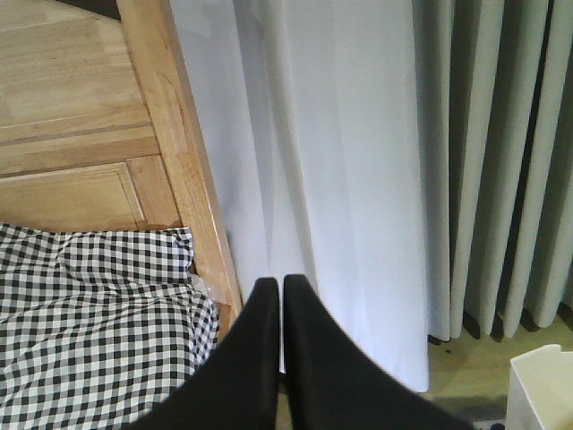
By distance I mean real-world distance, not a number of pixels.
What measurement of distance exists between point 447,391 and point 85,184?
98.0 centimetres

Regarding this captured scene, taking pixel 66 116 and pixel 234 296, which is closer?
pixel 66 116

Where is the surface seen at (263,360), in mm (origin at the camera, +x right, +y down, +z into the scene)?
(-2, 29, 78)

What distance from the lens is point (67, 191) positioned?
796 millimetres

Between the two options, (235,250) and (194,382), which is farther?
(235,250)

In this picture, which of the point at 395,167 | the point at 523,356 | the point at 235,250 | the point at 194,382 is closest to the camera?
the point at 194,382

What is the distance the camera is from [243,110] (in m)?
0.860

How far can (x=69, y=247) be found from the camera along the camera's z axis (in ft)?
2.621

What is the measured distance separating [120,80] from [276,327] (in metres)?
0.693

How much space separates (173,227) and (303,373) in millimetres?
781

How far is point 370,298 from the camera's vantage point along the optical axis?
3.189ft

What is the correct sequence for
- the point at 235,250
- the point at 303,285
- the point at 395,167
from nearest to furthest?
1. the point at 303,285
2. the point at 395,167
3. the point at 235,250

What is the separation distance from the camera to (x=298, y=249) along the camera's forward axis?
36.45 inches

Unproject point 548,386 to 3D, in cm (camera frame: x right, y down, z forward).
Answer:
(40.8, 28.6, 67.3)

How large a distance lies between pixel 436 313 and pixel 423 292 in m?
0.253

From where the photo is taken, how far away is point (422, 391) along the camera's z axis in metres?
1.065

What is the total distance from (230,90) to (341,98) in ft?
0.690

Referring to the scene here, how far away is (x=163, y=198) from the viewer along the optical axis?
801 mm

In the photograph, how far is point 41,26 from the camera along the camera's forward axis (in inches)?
26.41

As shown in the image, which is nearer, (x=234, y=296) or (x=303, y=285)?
(x=303, y=285)

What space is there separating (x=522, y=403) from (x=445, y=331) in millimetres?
596

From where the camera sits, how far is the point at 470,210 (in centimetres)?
101.8

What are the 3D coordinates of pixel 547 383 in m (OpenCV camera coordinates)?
(0.405, 0.281, 0.671)
